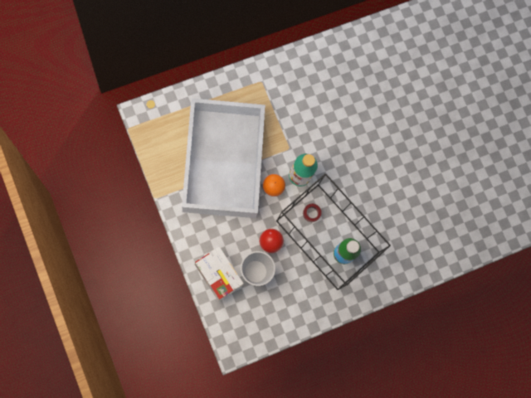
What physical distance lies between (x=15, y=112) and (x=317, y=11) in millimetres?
1157

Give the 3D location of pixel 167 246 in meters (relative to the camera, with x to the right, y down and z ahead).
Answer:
(-0.345, 0.167, 2.931)

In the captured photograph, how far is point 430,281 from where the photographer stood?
90.02 inches

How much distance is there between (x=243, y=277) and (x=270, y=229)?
0.154 m

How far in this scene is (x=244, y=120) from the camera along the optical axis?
2.328 metres

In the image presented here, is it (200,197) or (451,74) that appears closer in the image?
(200,197)

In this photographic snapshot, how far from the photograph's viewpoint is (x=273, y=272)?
7.142 feet

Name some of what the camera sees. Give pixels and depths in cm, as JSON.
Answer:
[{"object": "ball", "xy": [271, 240], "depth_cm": 220.1}]

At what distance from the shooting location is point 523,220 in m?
2.348

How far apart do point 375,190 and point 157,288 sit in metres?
0.951

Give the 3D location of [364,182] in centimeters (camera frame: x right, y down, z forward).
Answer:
(27.6, -4.5, 232.7)

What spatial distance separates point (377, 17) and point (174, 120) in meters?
0.669

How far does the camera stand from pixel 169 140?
7.544ft

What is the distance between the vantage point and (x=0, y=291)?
2.846 m

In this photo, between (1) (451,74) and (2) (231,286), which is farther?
(1) (451,74)

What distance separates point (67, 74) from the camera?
3.026 m

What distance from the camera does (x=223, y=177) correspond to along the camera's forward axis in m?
2.289

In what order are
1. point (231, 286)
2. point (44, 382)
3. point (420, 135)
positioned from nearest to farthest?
1. point (231, 286)
2. point (420, 135)
3. point (44, 382)
